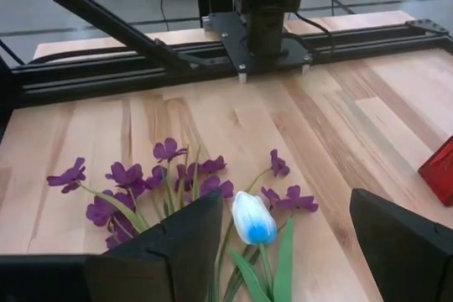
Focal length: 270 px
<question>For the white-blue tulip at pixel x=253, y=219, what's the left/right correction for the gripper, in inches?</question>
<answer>0.7 inches to the left or so.</answer>
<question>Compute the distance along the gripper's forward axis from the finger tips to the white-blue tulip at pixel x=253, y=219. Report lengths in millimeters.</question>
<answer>97 millimeters from the fingertips.</answer>
